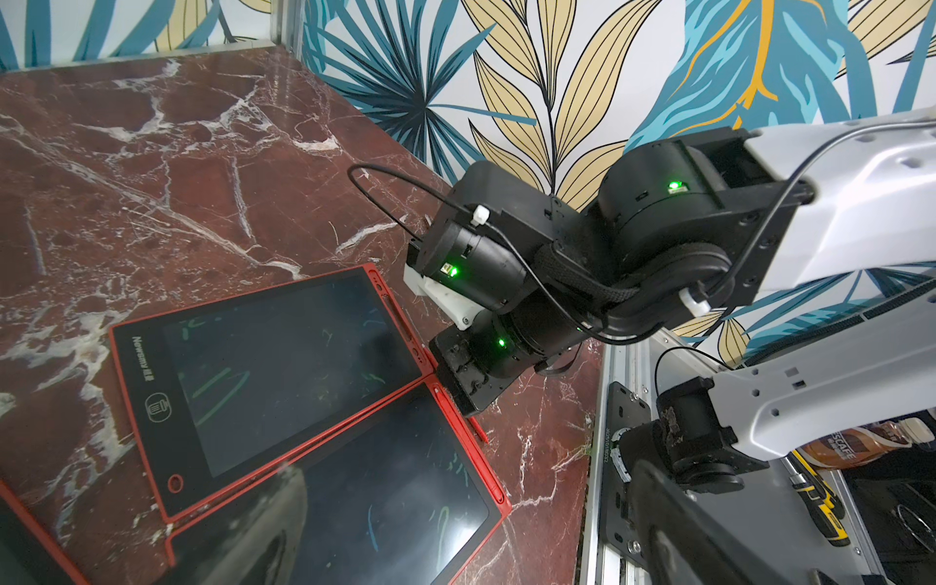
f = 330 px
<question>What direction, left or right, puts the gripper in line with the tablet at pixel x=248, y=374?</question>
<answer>Left, no doubt.</answer>
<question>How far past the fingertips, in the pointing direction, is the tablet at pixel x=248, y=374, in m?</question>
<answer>Around 0.15 m forward.</answer>
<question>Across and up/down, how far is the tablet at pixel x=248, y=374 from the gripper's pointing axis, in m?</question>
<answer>It's 0.18 m left and 0.09 m down in the gripper's frame.</answer>
